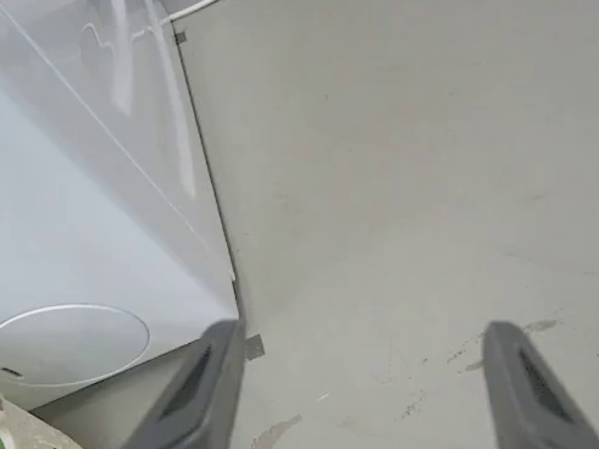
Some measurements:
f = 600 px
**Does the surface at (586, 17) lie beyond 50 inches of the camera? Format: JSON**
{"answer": false}

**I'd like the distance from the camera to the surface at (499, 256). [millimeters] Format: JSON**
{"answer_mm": 474}

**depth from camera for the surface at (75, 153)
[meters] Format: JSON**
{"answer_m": 0.324}

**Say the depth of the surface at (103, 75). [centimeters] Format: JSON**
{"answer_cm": 43.1}

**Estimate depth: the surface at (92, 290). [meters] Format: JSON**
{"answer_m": 0.403}

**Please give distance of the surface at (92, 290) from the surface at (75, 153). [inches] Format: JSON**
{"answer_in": 4.5}

